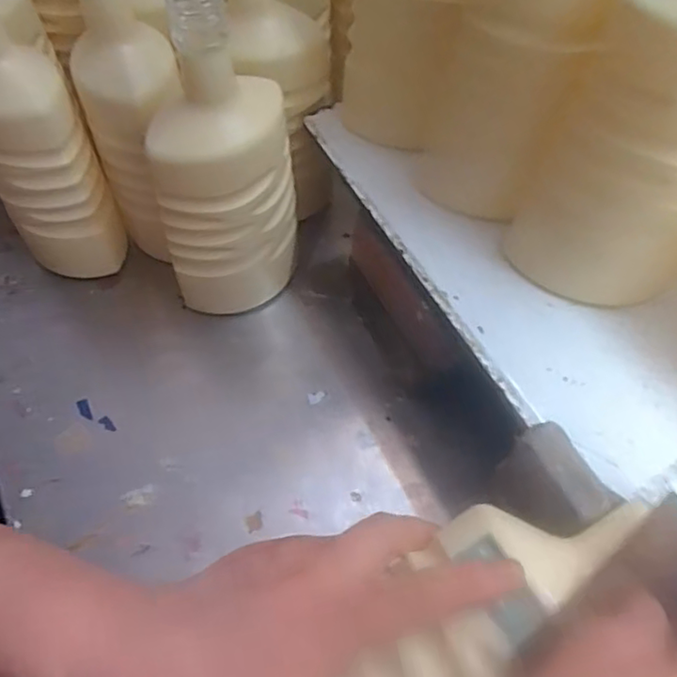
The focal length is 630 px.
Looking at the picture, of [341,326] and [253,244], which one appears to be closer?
[253,244]

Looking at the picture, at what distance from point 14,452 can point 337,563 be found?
272 millimetres

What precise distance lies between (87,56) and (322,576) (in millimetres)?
331

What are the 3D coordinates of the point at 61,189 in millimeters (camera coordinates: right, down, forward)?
(-191, -103, 425)

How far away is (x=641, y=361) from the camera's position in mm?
359

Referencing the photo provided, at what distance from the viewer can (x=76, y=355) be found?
18.83 inches

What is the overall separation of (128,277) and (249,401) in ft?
0.492

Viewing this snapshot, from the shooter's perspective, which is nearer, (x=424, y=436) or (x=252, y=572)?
(x=252, y=572)

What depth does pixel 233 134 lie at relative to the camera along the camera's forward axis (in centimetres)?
36.1

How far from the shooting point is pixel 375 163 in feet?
1.420

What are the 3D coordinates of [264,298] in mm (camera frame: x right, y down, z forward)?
(-60, -33, 505)

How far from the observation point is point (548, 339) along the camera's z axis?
36.4 cm

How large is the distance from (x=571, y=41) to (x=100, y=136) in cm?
29.8

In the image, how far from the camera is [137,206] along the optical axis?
0.465m

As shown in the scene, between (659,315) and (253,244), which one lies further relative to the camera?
(253,244)

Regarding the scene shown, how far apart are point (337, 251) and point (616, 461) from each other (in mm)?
291

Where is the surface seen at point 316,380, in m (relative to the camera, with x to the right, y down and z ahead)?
(-0.017, 0.031, 0.478)

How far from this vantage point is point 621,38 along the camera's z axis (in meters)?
0.276

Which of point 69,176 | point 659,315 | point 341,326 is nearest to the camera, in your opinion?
point 659,315

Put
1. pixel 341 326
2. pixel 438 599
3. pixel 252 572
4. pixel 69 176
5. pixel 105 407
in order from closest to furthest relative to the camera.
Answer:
1. pixel 438 599
2. pixel 252 572
3. pixel 69 176
4. pixel 105 407
5. pixel 341 326

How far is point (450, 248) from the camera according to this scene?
15.65 inches

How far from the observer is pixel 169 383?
475 mm

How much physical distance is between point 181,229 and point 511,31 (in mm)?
233
